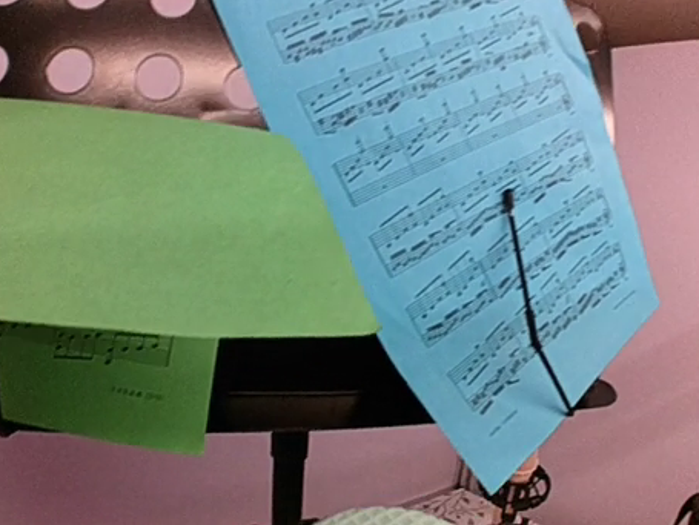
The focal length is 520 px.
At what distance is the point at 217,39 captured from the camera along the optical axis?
0.232 meters

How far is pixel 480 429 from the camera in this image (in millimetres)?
244

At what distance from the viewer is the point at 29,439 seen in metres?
0.566

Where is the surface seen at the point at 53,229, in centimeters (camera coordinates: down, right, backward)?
(-0.9, -7.3, -11.5)

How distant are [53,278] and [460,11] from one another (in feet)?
0.849

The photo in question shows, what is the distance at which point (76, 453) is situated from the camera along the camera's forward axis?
60.4 cm

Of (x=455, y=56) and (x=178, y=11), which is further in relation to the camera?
(x=455, y=56)

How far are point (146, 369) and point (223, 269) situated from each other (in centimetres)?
10.9

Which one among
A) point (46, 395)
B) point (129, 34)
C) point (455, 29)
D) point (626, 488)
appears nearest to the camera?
point (46, 395)

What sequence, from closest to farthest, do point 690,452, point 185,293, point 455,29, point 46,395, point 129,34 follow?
1. point 185,293
2. point 46,395
3. point 129,34
4. point 455,29
5. point 690,452

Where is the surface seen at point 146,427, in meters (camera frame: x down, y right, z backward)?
(0.066, -0.083, -0.195)

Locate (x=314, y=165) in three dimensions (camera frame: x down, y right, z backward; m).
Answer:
(-0.047, -0.017, -0.248)

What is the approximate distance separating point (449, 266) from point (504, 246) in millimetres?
40

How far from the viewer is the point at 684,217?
74.5 cm

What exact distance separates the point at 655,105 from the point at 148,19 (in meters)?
0.859

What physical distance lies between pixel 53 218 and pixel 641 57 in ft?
3.211

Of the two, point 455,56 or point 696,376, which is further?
point 696,376

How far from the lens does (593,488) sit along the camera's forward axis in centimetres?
84.4

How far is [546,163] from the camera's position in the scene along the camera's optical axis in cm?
29.5

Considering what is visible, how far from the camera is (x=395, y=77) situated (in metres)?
0.263

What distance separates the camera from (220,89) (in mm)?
235

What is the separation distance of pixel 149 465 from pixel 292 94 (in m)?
0.618

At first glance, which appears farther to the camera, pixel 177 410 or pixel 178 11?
pixel 178 11
